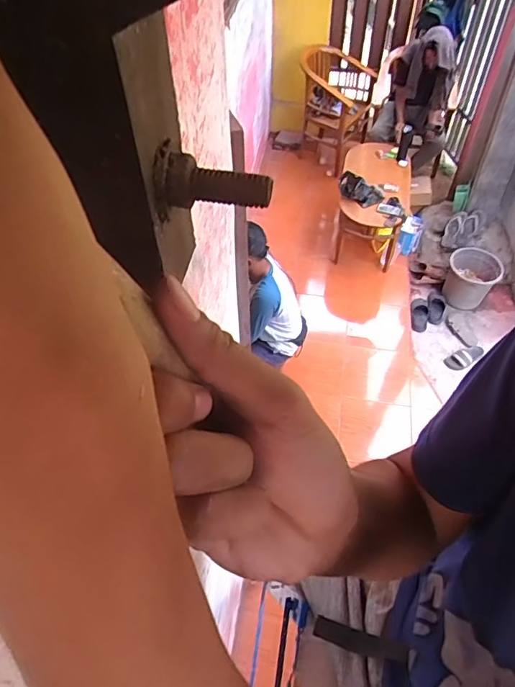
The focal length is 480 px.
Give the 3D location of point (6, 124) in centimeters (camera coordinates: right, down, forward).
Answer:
(-4.7, -4.1, 9.1)

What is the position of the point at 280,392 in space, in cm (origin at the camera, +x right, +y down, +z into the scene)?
(0.8, 1.8, 17.3)

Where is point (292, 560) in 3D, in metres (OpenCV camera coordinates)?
(0.014, 0.085, 0.190)

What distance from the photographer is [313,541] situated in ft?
0.63

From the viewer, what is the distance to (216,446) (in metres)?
0.16

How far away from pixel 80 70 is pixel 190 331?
8.2cm

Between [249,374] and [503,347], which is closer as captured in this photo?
[249,374]

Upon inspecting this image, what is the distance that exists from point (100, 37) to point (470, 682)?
0.50 m

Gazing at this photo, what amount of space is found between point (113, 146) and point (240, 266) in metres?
0.96

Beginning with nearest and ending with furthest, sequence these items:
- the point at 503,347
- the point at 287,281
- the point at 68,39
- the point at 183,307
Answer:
the point at 68,39
the point at 183,307
the point at 503,347
the point at 287,281

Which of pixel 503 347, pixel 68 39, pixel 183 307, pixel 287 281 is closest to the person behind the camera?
pixel 68 39

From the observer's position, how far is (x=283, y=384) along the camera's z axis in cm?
17.7

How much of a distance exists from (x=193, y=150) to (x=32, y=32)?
1.499 ft

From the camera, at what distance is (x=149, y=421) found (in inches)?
4.40

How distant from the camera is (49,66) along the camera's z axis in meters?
0.14

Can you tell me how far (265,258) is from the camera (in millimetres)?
2576

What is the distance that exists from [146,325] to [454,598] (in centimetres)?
40.5

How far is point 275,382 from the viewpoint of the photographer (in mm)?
174

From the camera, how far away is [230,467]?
0.16 m

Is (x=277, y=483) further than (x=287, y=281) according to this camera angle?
No

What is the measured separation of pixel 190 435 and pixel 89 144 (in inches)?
3.85

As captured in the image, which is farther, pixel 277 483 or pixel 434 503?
pixel 434 503

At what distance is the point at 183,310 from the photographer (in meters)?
0.16
